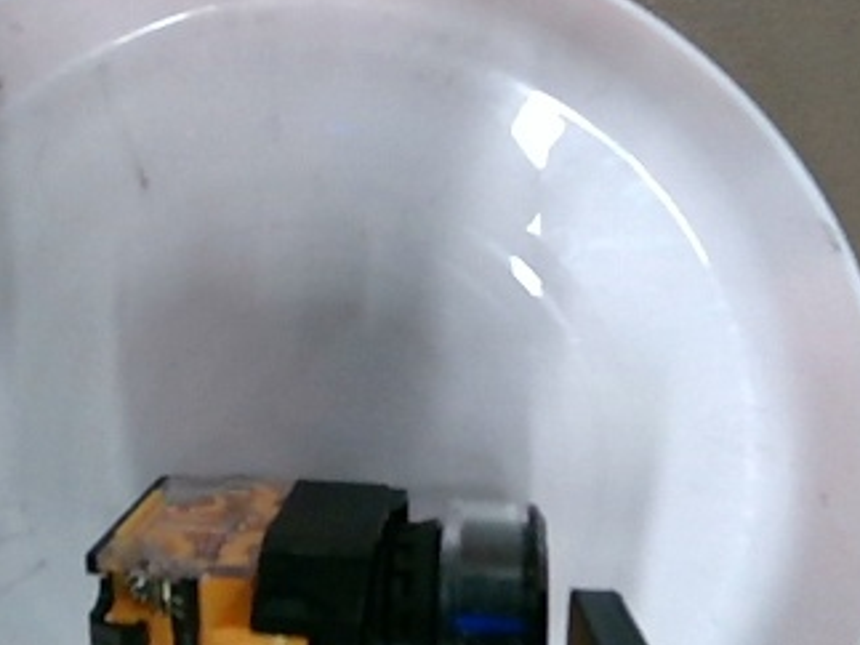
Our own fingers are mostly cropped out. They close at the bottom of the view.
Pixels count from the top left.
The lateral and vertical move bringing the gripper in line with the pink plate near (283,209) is 0.1 cm right and 6.3 cm up.
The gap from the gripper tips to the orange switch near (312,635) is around 1.9 cm.
